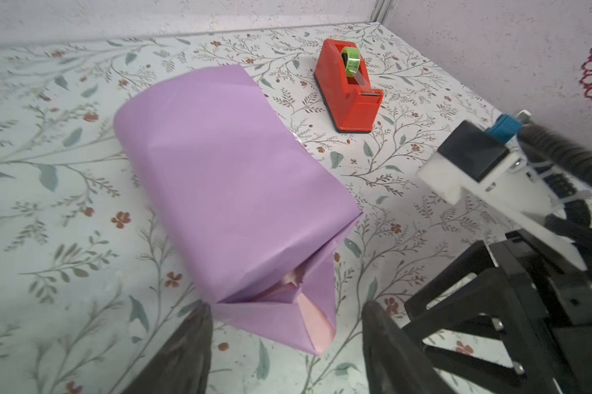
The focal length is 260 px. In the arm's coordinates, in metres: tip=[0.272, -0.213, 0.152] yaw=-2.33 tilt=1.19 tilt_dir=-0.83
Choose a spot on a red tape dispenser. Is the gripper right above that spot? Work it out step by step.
Red tape dispenser: at (349, 87)
Where the gripper would land: (252, 367)
Offset right in the image ≈ 0.112 m
Offset up in the image ≈ 0.320 m
Image right, in the arm's axes = (cos(yaw), sin(yaw)) = (cos(-2.33), sin(-2.33)) = (-0.688, -0.725)
Image up, in the arm's axes = (-sin(yaw), cos(yaw)) = (0.725, -0.688)
Move = offset right × image right + offset up × image up = 0.112 × (-0.688, -0.725) + 0.320 × (0.725, -0.688) = (0.155, -0.301) m
Goal = tip + move = (0.272, -0.213) + (0.155, -0.301) = (0.427, -0.514) m
Length of the move = √(0.155² + (-0.301)²) = 0.339 m
Lined up (within 0.02 m)? 0.339 ≥ 0.02, so no
